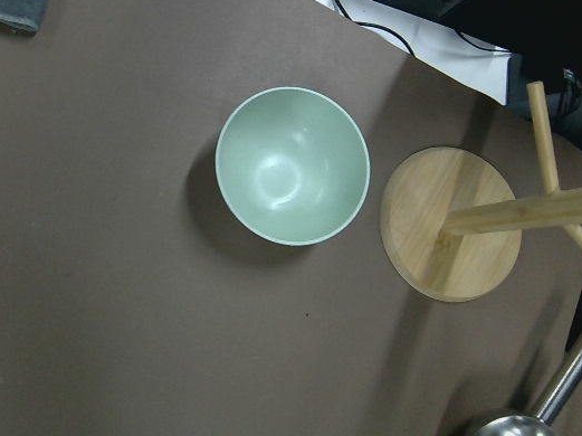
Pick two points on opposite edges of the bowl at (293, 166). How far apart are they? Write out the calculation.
Physical size: about 13.3 cm
Opposite edges: (292, 87), (292, 245)
Size in pixels = 245 - 87 = 158 px
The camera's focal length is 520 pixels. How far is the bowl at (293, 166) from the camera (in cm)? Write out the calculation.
Depth = focal length * physical size / size in pixels = 520 * 13.3 / 158 = 43.8 cm
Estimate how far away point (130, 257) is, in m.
0.441
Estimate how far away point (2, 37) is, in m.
0.454
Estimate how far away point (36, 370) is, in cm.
41.0
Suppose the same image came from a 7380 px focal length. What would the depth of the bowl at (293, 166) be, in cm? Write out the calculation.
Depth = focal length * physical size / size in pixels = 7380 * 13.3 / 158 = 621.2 cm
